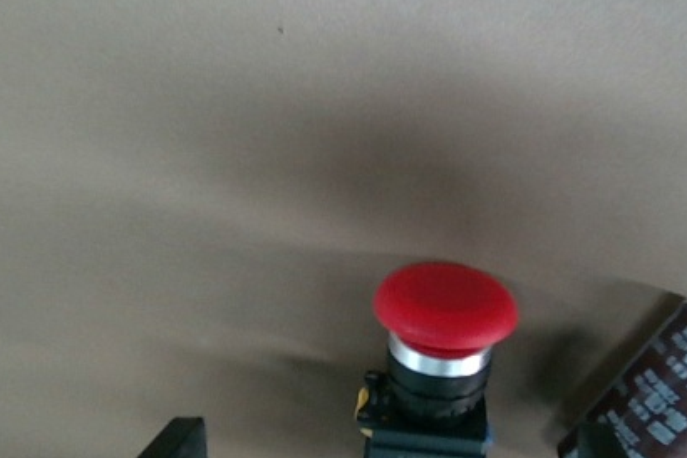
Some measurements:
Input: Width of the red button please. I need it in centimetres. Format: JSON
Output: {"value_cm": 3.6}
